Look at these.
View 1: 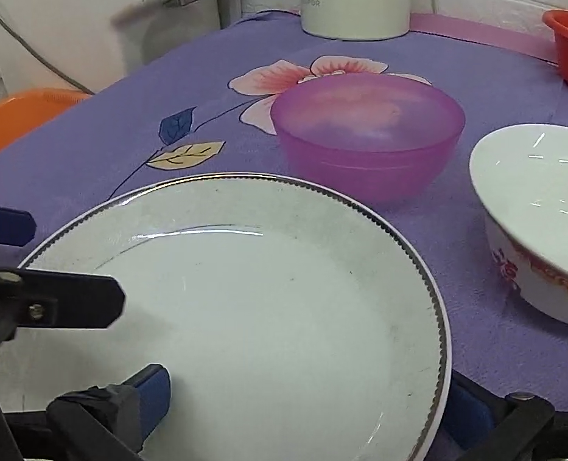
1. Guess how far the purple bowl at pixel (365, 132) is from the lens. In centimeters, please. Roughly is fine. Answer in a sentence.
Seen from the camera, the purple bowl at pixel (365, 132) lies at a depth of 27 centimetres.
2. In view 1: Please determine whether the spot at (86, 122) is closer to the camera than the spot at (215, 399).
No
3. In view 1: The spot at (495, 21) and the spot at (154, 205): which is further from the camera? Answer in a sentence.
Of the spot at (495, 21) and the spot at (154, 205), the more distant from the viewpoint is the spot at (495, 21).
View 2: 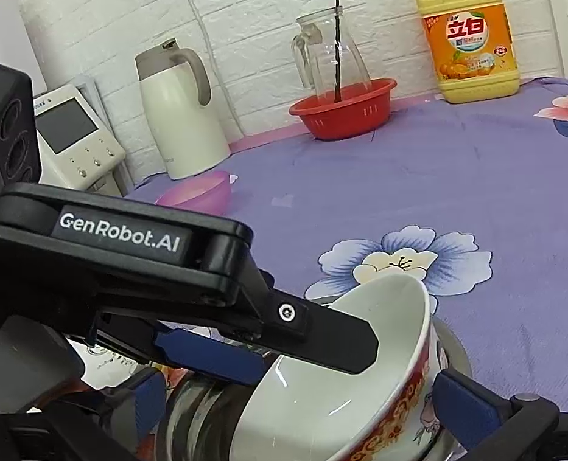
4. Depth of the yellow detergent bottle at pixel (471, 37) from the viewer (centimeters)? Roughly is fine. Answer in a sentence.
The estimated depth of the yellow detergent bottle at pixel (471, 37) from the camera is 64 centimetres.
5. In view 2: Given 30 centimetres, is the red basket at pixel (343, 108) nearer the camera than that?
No
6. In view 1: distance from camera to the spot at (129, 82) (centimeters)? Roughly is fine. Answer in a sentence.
The picture puts the spot at (129, 82) at a depth of 41 centimetres.
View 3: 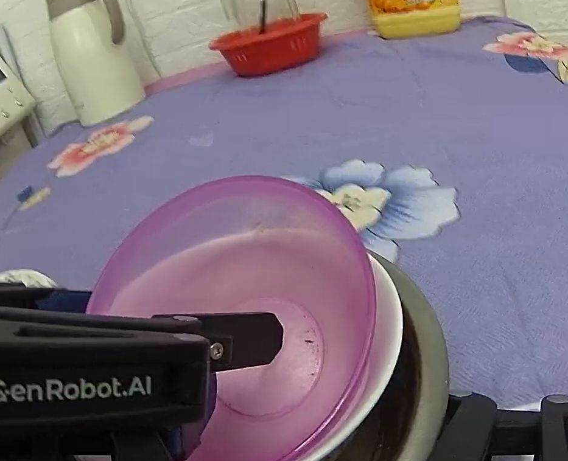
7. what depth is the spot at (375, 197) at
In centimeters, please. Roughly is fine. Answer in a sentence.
The distance between the lens and the spot at (375, 197) is 28 centimetres.
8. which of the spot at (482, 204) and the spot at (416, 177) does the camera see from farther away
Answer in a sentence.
Comparing the spot at (416, 177) and the spot at (482, 204), the more distant object is the spot at (416, 177).
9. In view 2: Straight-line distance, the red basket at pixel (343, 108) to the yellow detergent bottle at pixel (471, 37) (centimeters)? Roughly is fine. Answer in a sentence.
In the real scene, the red basket at pixel (343, 108) and the yellow detergent bottle at pixel (471, 37) are separated by 25 centimetres, point to point.
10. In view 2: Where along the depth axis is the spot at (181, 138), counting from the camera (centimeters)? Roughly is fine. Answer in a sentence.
The estimated depth of the spot at (181, 138) from the camera is 81 centimetres.
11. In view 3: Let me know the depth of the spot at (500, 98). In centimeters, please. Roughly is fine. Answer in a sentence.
The distance from the camera to the spot at (500, 98) is 37 centimetres.
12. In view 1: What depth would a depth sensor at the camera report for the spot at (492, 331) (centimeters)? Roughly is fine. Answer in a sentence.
The distance from the camera to the spot at (492, 331) comes out to 17 centimetres.
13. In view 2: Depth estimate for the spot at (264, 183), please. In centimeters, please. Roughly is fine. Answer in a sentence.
Measured from the camera, the spot at (264, 183) is 62 centimetres away.
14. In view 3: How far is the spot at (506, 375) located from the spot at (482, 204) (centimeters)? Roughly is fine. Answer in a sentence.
The actual distance between the spot at (506, 375) and the spot at (482, 204) is close to 12 centimetres.
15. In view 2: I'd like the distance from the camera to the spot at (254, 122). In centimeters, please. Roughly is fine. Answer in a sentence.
The distance between the lens and the spot at (254, 122) is 91 centimetres.
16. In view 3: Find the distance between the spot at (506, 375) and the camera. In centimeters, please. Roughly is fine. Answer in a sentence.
The distance from the camera to the spot at (506, 375) is 15 centimetres.
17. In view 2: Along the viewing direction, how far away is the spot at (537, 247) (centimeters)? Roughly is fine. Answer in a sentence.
From the look of it, the spot at (537, 247) is 29 centimetres from the camera.
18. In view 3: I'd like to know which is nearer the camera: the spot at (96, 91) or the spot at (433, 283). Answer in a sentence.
Measured from the camera, the closer of the spot at (96, 91) and the spot at (433, 283) is the spot at (433, 283).
